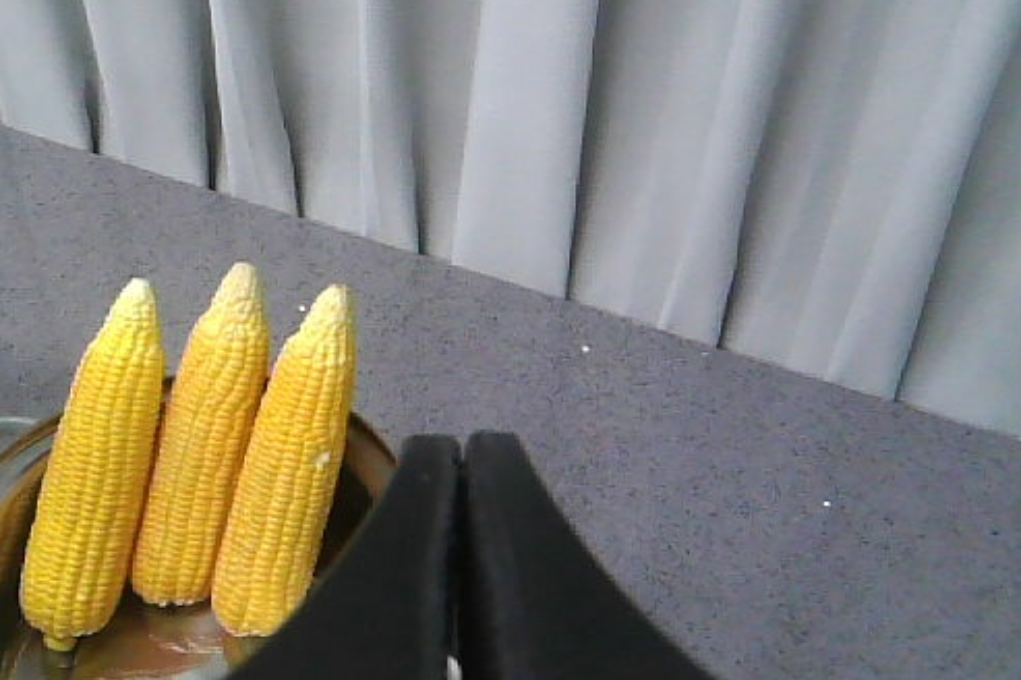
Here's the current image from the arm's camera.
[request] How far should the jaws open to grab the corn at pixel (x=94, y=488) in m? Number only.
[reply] 0.047
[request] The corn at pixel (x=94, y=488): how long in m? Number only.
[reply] 0.182
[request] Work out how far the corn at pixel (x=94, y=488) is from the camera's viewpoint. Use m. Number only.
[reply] 0.490
